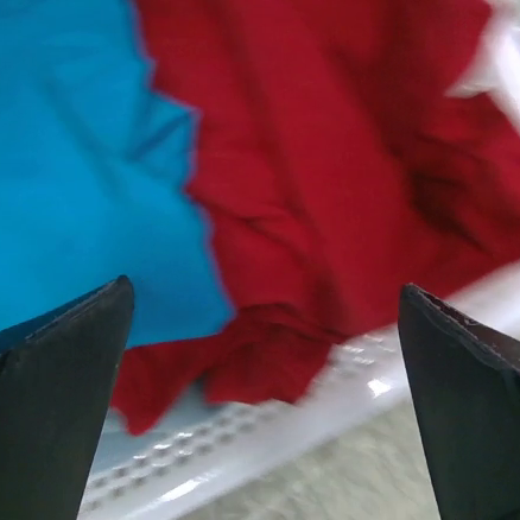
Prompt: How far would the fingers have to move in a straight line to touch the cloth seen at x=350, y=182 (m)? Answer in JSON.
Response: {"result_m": 0.100}

